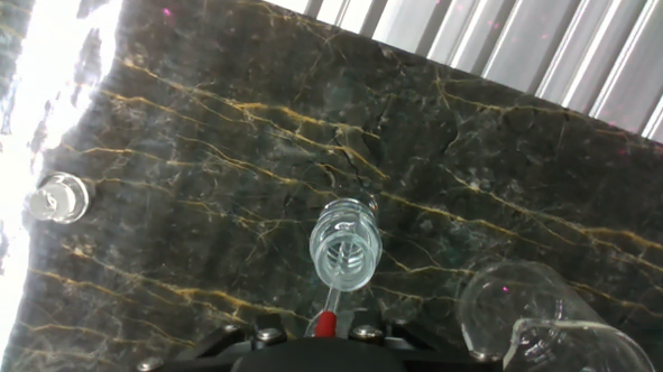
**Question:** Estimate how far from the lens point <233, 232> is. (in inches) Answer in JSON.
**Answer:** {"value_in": 14.4}

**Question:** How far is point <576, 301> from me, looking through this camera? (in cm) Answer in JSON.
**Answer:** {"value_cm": 35.7}

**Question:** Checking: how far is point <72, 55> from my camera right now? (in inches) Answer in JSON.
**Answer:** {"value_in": 13.7}

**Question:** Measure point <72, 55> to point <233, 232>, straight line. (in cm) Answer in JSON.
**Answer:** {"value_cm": 16.5}

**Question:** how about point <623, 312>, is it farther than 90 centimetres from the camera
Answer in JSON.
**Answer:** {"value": false}

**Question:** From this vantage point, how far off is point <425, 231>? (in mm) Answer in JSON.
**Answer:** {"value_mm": 360}

